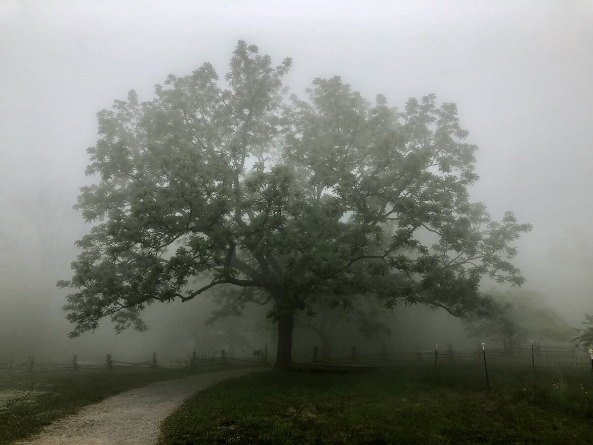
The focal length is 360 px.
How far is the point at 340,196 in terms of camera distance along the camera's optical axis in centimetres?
1827

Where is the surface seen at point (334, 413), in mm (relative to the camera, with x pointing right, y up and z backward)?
(1090, -5437, -10164)

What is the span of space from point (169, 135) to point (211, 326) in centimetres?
1619

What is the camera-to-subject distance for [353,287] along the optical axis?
17719mm

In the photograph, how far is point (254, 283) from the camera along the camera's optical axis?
827 inches

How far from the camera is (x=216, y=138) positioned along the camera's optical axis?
2167 cm

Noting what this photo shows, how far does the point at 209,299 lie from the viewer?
40.5m

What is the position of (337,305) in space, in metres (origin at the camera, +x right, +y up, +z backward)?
(1.75, -3.52, -15.16)

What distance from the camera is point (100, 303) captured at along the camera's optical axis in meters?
15.4

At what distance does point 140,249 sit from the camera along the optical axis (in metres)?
24.2

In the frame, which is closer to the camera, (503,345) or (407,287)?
(407,287)

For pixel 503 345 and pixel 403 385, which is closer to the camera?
pixel 403 385

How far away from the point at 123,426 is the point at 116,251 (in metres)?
8.59

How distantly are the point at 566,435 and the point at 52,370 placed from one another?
1109 inches

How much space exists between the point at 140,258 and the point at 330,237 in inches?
386

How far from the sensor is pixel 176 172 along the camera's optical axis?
52.2 feet

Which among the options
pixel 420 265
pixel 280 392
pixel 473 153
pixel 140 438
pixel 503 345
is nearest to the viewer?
pixel 140 438

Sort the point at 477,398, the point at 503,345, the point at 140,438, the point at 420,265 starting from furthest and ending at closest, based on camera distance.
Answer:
1. the point at 503,345
2. the point at 420,265
3. the point at 477,398
4. the point at 140,438

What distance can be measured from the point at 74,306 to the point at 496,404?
1835 cm

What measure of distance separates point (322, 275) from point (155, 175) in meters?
10.7

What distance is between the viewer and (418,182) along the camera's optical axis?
1922 cm

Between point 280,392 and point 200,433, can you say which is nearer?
point 200,433

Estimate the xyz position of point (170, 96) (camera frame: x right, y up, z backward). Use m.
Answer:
(-7.54, 7.56, -21.39)
